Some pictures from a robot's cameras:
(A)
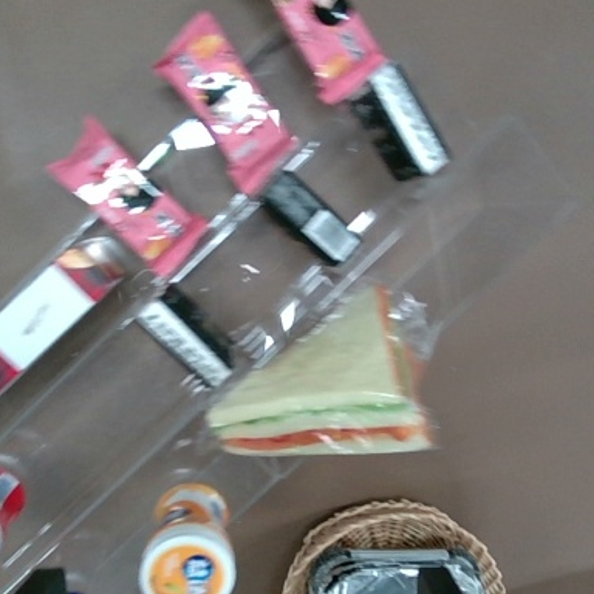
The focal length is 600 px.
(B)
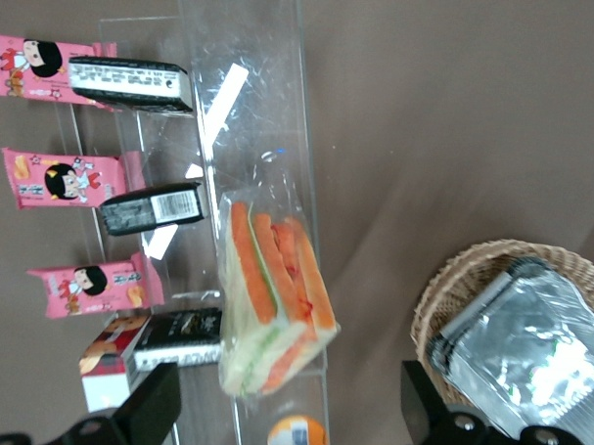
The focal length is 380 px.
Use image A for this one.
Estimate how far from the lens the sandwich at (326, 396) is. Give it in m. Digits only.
0.340
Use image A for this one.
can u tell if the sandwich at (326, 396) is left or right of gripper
right
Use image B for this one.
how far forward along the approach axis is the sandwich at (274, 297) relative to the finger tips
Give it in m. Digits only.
0.041
